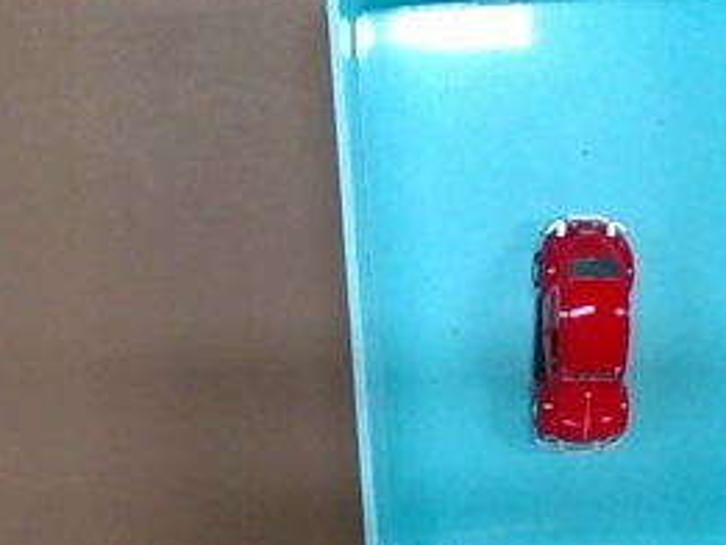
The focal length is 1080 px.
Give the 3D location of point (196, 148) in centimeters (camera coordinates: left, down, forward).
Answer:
(8.2, -6.0, 53.4)

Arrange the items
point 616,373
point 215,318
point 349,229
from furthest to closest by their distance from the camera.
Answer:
point 215,318 → point 616,373 → point 349,229

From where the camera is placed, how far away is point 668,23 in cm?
53.0

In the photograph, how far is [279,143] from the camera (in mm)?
534

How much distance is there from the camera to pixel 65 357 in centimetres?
54.1

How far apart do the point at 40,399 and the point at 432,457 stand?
0.665 ft

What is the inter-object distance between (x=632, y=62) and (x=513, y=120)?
0.209 feet

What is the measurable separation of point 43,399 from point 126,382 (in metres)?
0.044

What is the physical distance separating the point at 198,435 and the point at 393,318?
11.6 centimetres

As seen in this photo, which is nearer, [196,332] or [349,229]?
[349,229]

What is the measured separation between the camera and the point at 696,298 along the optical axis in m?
0.544

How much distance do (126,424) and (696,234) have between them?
302 millimetres

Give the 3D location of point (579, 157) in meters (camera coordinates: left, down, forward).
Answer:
(-0.106, -0.056, 0.537)

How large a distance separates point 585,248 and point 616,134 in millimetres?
63

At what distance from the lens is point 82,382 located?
1.780 feet

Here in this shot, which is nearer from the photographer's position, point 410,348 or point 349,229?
point 349,229

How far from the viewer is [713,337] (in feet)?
1.791

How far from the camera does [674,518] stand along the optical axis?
554 mm

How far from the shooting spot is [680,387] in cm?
54.8

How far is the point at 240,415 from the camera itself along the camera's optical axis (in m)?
0.545

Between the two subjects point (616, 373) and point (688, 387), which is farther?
point (688, 387)

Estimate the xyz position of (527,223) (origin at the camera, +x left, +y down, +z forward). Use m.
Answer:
(-0.081, -0.024, 0.540)

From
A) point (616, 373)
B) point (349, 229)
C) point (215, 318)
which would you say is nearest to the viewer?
point (349, 229)
